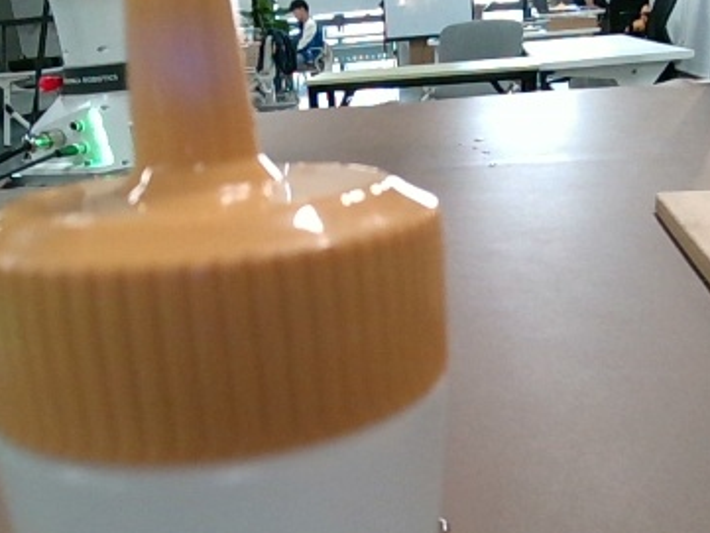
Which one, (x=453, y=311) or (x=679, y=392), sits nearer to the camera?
(x=679, y=392)

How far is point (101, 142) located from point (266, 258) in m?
1.071

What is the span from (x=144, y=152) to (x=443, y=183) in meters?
0.792

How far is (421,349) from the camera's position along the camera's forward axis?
0.295 feet

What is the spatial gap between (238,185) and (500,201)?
707mm

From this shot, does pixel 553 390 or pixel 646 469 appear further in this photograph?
pixel 553 390

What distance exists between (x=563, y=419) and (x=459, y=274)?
0.740 feet

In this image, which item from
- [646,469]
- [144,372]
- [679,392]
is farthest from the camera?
[679,392]

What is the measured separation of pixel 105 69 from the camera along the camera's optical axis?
1.070 meters

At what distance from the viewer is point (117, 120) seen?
3.538 ft

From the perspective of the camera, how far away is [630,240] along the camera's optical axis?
0.607 metres

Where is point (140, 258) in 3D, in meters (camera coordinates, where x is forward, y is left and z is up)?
(0.076, 0.021, 0.001)

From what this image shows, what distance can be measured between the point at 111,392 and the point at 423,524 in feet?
0.151

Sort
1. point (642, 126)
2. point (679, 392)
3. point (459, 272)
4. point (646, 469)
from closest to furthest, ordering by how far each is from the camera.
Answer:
point (646, 469)
point (679, 392)
point (459, 272)
point (642, 126)

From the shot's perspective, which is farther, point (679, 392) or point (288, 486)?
point (679, 392)

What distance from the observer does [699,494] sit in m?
0.285

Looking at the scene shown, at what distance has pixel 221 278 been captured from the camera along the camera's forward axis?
7.6cm

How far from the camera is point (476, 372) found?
0.403m

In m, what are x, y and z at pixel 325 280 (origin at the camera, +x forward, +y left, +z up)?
(0.079, 0.003, -0.002)

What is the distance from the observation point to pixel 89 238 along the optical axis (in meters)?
0.078

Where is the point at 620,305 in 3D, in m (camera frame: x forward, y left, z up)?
(0.479, -0.167, -0.025)

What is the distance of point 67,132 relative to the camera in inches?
42.40
